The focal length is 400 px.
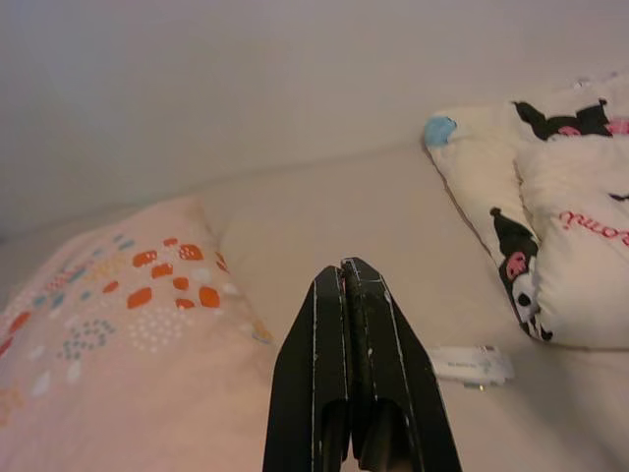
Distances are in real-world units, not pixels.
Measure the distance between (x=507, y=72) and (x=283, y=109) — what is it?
1.656 ft

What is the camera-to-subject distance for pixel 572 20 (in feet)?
2.76

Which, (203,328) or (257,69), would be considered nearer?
(203,328)

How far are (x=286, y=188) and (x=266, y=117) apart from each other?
168mm

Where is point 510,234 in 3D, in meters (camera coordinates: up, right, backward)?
(0.007, 0.292, -0.624)

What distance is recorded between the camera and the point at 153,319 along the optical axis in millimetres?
440

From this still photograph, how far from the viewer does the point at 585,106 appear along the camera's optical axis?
86.3 centimetres

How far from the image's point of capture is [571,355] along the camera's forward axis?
1.674 ft

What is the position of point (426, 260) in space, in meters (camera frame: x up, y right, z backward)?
(-0.035, 0.174, -0.669)

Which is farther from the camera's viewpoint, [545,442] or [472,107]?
[472,107]

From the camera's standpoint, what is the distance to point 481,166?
771mm

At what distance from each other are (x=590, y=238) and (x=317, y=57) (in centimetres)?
61.0

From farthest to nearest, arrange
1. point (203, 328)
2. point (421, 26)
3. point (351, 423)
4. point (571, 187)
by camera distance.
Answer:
point (421, 26)
point (571, 187)
point (203, 328)
point (351, 423)

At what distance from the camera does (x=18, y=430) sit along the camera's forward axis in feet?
1.25

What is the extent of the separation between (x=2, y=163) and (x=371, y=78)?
86.0 cm

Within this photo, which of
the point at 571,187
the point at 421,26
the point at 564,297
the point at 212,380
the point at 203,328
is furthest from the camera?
the point at 421,26

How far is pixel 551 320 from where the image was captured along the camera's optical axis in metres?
0.49

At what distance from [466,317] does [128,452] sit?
0.44 metres

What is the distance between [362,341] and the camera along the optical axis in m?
0.07

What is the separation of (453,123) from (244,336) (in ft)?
2.25

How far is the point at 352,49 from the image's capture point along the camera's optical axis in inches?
33.11

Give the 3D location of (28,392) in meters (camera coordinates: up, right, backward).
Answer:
(-0.154, -0.294, -0.407)

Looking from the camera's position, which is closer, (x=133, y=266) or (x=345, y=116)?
(x=133, y=266)
